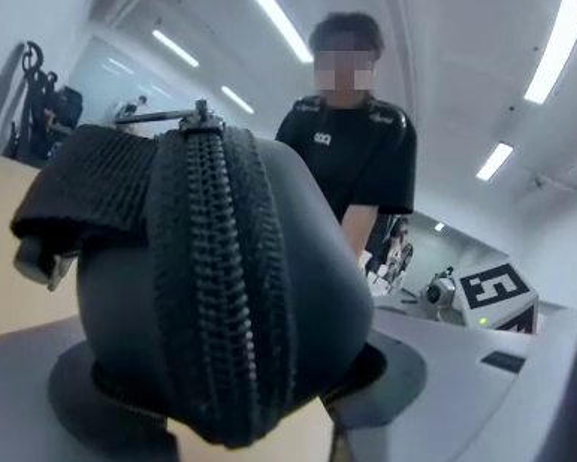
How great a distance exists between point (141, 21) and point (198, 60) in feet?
4.948

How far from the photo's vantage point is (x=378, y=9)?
1.756 meters

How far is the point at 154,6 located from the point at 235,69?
7.296 ft

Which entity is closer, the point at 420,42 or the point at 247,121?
the point at 420,42

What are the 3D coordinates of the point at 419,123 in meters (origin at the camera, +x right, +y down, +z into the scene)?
(2.223, -1.647, 3.336)

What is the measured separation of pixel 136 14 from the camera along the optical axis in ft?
7.977

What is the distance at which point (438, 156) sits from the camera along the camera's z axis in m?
3.747

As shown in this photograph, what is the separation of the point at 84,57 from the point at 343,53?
4997 millimetres

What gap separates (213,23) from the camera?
277.2 centimetres

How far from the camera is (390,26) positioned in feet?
6.256

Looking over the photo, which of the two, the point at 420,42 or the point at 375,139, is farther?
the point at 420,42

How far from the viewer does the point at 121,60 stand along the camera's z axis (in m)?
2.843

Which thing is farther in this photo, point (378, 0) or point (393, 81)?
point (393, 81)

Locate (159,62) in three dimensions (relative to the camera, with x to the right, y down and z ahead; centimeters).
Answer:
(-261.0, -352.1, 337.7)

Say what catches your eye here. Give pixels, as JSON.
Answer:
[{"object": "case", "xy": [220, 286]}]

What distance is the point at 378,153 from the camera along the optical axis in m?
0.573

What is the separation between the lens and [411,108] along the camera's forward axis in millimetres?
3084

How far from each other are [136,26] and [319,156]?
522.1 cm
